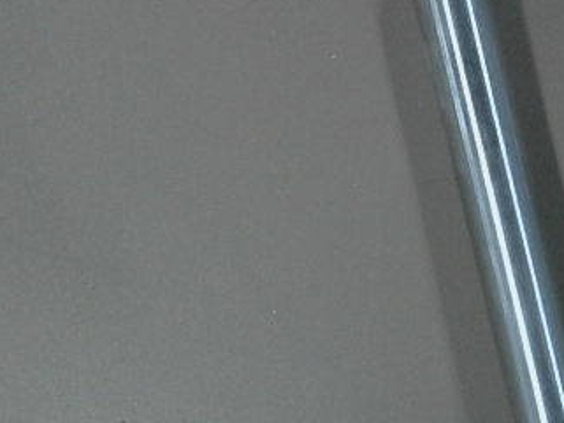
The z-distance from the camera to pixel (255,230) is 279 mm.
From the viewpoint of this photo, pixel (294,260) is 279 mm away.
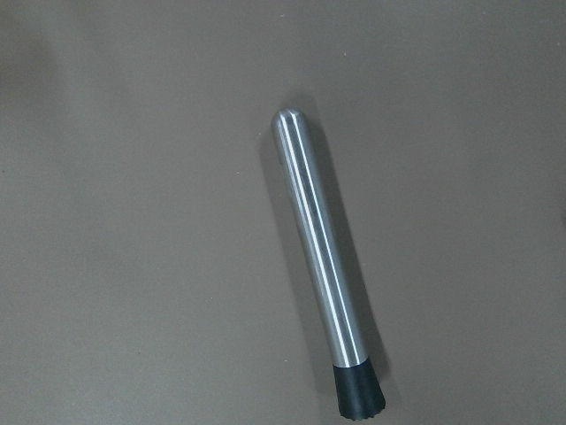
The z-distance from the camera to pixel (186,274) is 284 mm.
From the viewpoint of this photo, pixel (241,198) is 283 mm away.
